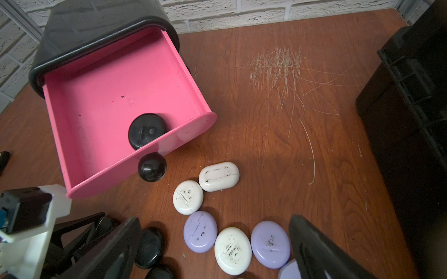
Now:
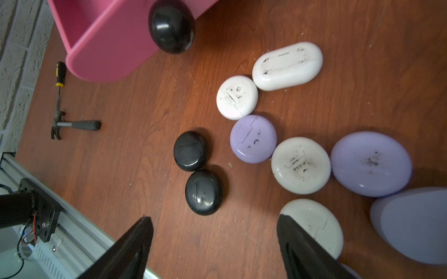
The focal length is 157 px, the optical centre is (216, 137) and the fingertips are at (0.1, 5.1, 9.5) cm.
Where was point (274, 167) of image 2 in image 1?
[216, 254]
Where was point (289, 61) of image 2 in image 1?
[220, 174]
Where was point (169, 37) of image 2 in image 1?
[150, 174]
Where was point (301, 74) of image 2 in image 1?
[228, 182]
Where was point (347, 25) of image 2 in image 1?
[250, 151]
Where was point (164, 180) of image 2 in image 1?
out of view
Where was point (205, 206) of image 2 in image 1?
out of view
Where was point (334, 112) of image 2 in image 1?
[250, 206]
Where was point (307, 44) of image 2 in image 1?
[230, 164]
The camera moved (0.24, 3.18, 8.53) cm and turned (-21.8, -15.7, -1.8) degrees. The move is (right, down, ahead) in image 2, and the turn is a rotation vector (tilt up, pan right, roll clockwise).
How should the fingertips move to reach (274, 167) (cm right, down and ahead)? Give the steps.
Same point in image 1: (216, 254)
Lens distortion: small
Without the rotation = (216, 254) rotated by (21.8, 15.7, 1.8) degrees = (254, 181)
Parallax in x = 254 − 274 = -20 px
Pixels from centre = 254 − 216 = 38 px
Depth = (focal length × move right − pixels from centre × move ahead) ÷ parallax = (157 × 0.24 − 38 × 8.53) ÷ (-20) = (37.68 − 324.14) ÷ (-20) = -286.46 ÷ (-20) = 14.3 cm
Right of the camera ≈ 5.2 cm
Down from the camera ≈ 2.5 cm
Offset = (right, down, depth) − fingertips = (5.2, 2.5, 14.3) − (0.1, 5.1, 9.5) = (5.1, -2.6, 4.8) cm
Would the fingertips close on that exact spot? no
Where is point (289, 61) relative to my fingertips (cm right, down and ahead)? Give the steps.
Same point in image 1: (220, 174)
Lens distortion: small, but non-square pixels can throw off triangulation
Depth by eye ≈ 15.4 cm
Right of the camera ≈ 7.2 cm
Down from the camera ≈ -7.0 cm
Offset = (right, down, depth) − fingertips = (7.2, -7.0, 15.4) − (0.1, 5.1, 9.5) = (7.1, -12.1, 5.9) cm
Would the fingertips close on that exact spot? no
